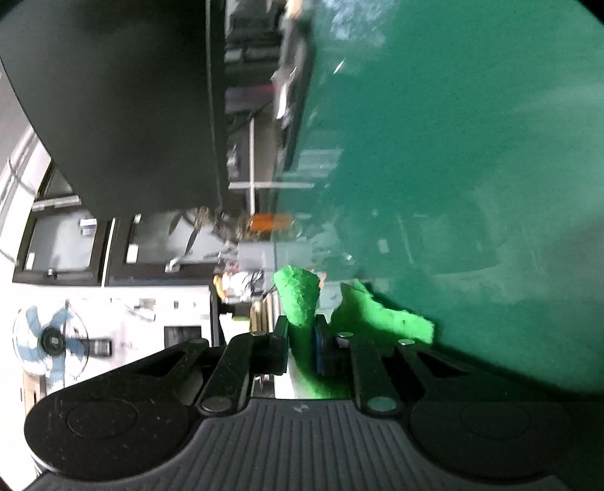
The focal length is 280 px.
Question: Measure how far the green cloth at 302,298 and the spot at 204,426 are from each other. In cm, please. Format: JSON
Answer: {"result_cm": 9}

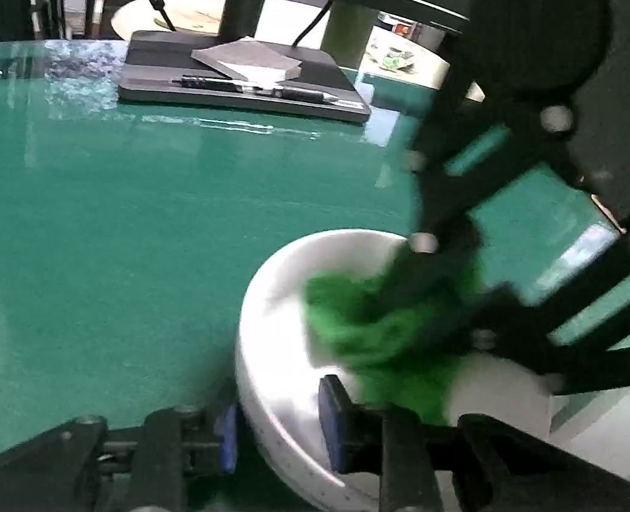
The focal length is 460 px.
Question: Measure how far the spot at 88,237 and the bench at 34,224 are from each other. In cm, please. Format: JSON
Answer: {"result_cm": 3}

